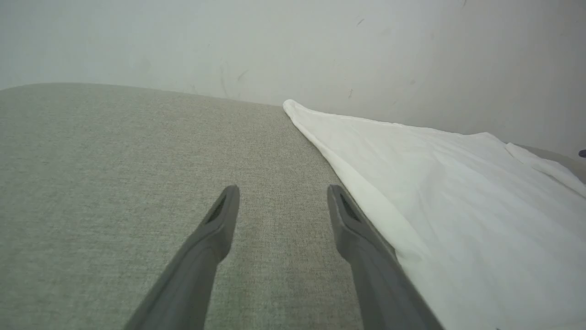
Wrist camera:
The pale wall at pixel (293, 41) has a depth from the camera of 40.2 centimeters.
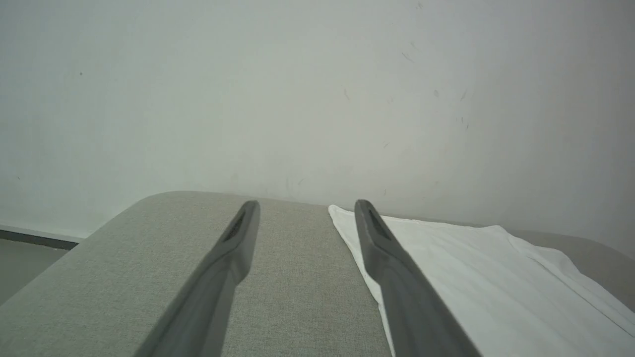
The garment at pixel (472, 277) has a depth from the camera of 34.3 centimeters.
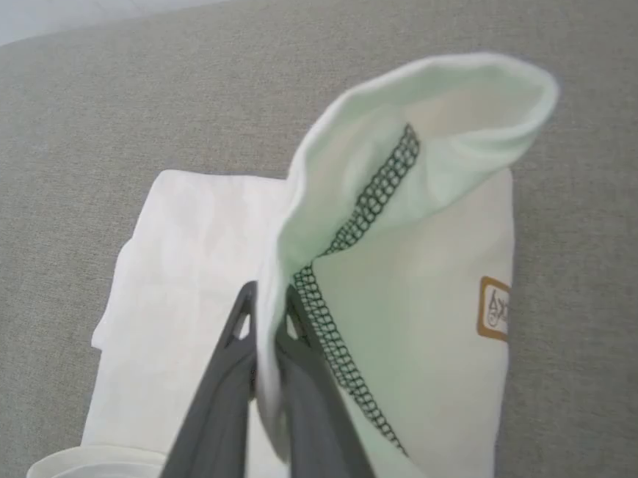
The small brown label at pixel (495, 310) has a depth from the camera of 15.7 centimeters.
